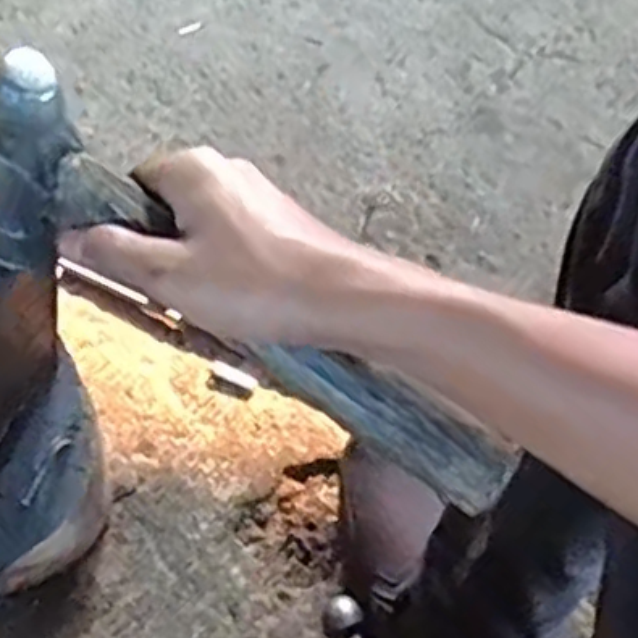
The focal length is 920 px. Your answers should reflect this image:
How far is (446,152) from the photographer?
1007mm

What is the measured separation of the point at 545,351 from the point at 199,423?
0.519 metres

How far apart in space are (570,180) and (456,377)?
690 mm

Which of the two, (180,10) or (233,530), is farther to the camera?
(180,10)

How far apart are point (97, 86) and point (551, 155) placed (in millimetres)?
493

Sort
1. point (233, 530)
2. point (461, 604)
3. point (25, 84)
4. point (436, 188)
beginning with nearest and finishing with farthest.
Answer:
point (25, 84) < point (461, 604) < point (233, 530) < point (436, 188)

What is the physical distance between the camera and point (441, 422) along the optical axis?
1.330ft

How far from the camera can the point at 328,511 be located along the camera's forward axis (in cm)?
80.0

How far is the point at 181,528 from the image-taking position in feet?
2.509

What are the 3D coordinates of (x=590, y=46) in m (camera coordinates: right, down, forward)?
(0.306, -0.309, 1.108)

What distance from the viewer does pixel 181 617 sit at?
2.389 ft

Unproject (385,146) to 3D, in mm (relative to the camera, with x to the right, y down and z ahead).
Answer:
(68, -181, 1000)

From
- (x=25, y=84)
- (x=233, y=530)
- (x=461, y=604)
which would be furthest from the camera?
(x=233, y=530)

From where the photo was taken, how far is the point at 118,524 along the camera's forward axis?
0.761m

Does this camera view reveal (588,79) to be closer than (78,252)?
No

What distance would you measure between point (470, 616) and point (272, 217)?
365 millimetres

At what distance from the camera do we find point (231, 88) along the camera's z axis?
103.2 centimetres

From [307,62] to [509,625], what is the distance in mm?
679

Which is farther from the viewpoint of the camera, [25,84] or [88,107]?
[88,107]

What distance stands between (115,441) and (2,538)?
8.54 inches

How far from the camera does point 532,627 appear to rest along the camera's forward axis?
1.897 ft

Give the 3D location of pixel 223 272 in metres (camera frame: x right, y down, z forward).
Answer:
(-0.037, -0.018, 0.358)

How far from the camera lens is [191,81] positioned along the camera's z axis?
1.032 meters
